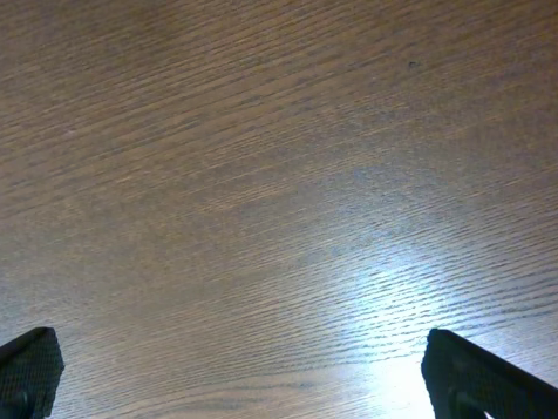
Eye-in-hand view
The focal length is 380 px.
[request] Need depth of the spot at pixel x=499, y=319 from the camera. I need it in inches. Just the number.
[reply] 10
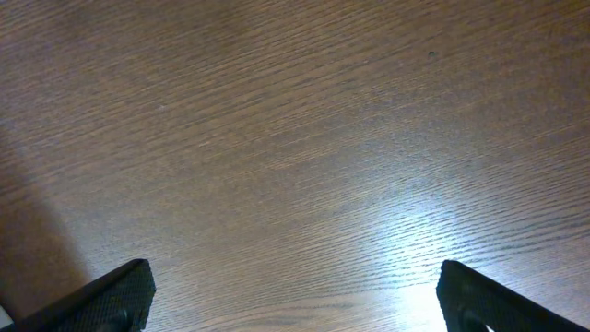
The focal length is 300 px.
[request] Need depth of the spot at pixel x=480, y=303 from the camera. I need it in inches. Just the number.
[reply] 3
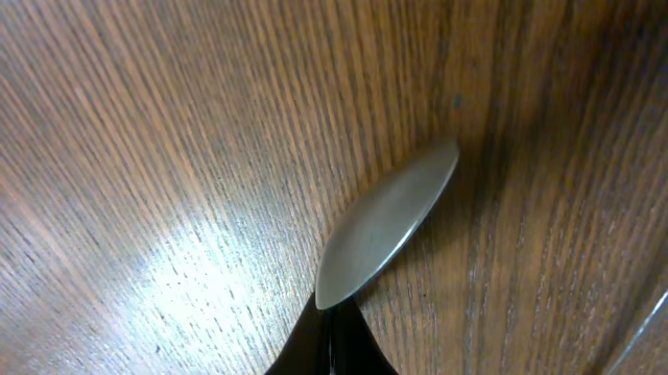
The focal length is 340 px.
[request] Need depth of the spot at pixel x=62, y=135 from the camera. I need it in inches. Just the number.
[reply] 3
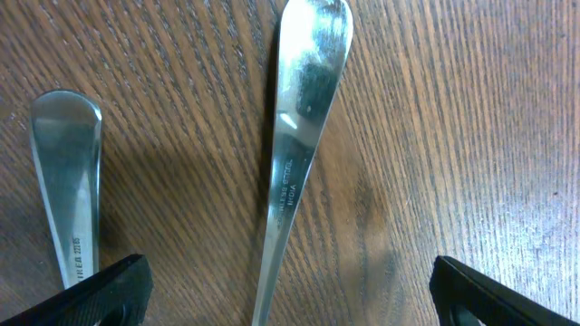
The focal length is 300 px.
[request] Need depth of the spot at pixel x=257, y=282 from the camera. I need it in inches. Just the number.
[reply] 4
